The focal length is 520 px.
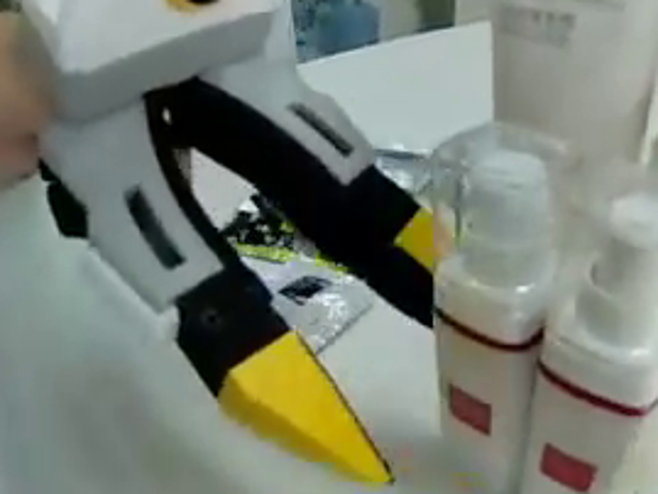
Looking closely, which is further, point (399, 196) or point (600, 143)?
point (399, 196)

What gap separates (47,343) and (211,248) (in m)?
0.208

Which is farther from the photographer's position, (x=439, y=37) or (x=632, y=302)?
(x=439, y=37)

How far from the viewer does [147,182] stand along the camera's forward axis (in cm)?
13.4

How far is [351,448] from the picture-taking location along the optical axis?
0.119 meters

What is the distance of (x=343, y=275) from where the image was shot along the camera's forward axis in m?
0.271

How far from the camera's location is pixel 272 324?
0.126 metres

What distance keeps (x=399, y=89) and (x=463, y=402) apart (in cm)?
44.8

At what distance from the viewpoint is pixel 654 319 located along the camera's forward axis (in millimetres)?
80

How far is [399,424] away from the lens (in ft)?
0.619

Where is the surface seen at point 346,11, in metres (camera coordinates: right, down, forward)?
(0.029, -1.654, 3.374)

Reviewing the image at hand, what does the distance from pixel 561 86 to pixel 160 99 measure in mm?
117

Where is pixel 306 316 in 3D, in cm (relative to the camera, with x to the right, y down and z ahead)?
(-1.1, 3.3, 24.9)

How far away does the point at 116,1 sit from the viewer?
10.5cm

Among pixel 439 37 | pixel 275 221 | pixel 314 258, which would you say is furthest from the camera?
pixel 439 37

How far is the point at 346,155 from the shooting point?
0.164 meters

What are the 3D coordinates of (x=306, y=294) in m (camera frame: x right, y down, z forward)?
(-0.012, 0.024, 0.263)

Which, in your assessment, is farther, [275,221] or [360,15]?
[360,15]

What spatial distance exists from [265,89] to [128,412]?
0.154 meters

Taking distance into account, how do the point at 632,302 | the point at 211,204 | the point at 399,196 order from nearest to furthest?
1. the point at 632,302
2. the point at 399,196
3. the point at 211,204

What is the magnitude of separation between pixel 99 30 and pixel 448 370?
123 mm

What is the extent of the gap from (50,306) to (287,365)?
253 millimetres

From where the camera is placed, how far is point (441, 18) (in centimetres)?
351.5
